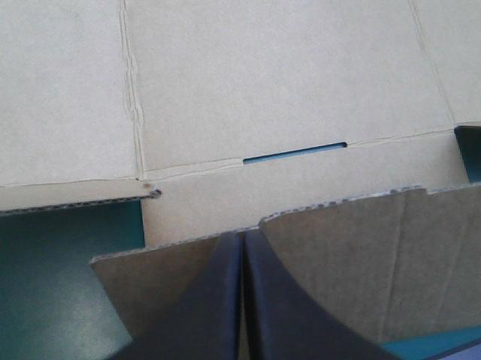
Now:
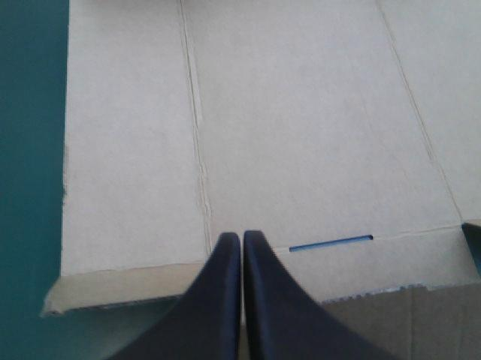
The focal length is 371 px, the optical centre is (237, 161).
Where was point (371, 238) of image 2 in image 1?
[345, 145]
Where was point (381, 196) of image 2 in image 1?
[359, 96]
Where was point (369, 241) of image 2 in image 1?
[342, 150]
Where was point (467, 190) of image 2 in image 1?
[463, 88]
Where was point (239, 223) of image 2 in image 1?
[179, 131]
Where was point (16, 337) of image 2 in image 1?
out of view
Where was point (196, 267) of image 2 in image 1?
[122, 184]
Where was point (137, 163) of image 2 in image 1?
[41, 52]
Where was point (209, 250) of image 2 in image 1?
[139, 163]
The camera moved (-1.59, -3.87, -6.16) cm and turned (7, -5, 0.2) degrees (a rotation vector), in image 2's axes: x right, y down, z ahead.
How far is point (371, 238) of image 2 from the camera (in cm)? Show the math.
Same point in image 1: (345, 145)
Lens distortion: small
Corrected for the turn = (345, 145) rotated by (-7, 5, -0.2) degrees = (381, 190)
Disparity in y = 190 - 238 = -48 px
Pixels from centre = 190 - 161 = 29 px
Depth = (focal length * move down - pixels from centre * move ahead) / disparity = (371 * (-3.87) - 29 * (-6.16)) / (-48) = (-1435.77 - (-178.64)) / (-48) = -1257.13 / (-48) = 26.2 cm
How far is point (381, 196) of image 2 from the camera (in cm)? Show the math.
Same point in image 1: (359, 96)
Lens distortion: small
Corrected for the turn = (359, 96) rotated by (-7, 5, -0.2) degrees = (394, 140)
Disparity in y = 140 - 196 = -56 px
Pixels from centre = 140 - 161 = -21 px
Depth = (focal length * move down - pixels from centre * move ahead) / disparity = (371 * (-3.87) - (-21) * (-6.16)) / (-56) = (-1435.77 - 129.36) / (-56) = -1565.13 / (-56) = 27.9 cm
